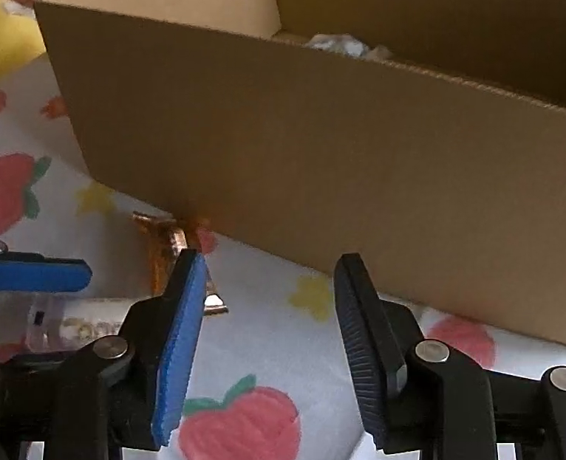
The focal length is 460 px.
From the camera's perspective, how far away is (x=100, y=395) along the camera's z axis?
69 mm

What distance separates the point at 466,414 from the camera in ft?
0.222

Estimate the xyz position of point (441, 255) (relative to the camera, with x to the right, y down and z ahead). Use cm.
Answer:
(6.3, 1.2, 17.5)

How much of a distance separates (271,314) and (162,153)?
0.090 m

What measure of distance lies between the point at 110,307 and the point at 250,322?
0.063m

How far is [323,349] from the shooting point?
19.8 centimetres

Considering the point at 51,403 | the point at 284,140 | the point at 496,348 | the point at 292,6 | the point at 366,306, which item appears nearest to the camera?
the point at 51,403

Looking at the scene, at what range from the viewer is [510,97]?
110mm

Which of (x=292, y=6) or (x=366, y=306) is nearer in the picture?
(x=366, y=306)

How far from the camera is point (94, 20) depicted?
156 millimetres

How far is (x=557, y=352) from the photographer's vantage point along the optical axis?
0.614ft

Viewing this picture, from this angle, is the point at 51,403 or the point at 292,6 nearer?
the point at 51,403

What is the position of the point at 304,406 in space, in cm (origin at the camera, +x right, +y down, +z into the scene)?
(0.9, 7.4, 18.0)

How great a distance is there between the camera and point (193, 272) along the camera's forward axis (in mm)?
107

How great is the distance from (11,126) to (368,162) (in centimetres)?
28.2

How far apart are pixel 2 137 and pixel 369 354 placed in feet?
1.038

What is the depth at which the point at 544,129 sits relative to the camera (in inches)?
4.44

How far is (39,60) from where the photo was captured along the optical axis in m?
0.362

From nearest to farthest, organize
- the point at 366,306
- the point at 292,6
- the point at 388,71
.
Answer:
the point at 366,306, the point at 388,71, the point at 292,6

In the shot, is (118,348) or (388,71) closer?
(118,348)

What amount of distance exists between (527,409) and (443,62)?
0.323 meters

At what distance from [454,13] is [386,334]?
300 millimetres

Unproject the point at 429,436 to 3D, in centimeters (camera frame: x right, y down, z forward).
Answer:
(2.5, 3.6, 7.0)
